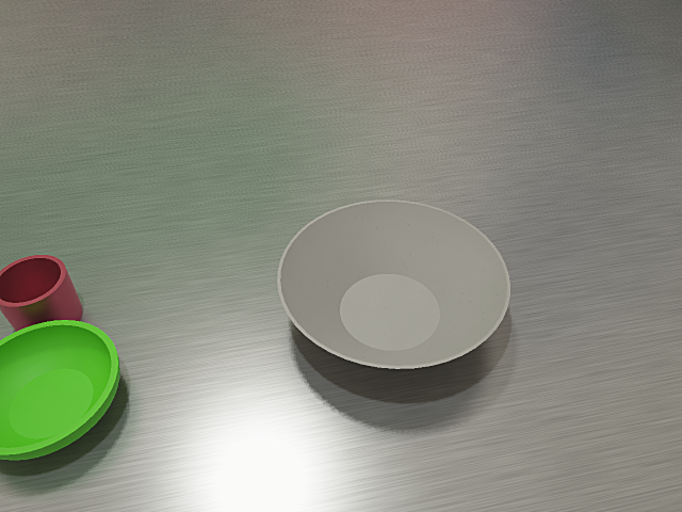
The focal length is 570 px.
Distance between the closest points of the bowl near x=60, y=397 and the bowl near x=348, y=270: 4 inches
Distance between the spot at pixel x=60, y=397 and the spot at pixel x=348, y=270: 9 inches
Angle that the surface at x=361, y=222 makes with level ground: 46°
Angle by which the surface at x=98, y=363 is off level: 40°
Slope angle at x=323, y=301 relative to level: 43°
